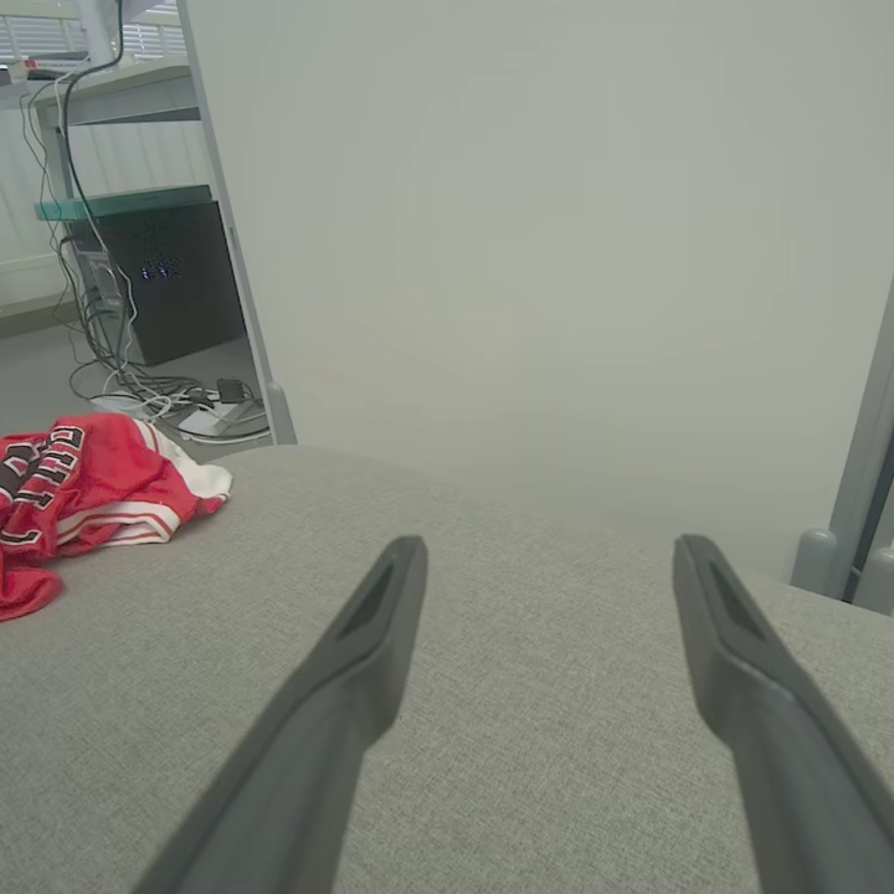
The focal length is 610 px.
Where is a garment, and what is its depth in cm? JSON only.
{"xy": [49, 509], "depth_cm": 42.5}
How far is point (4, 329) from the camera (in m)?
2.518
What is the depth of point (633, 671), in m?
0.328
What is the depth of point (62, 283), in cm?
274.1
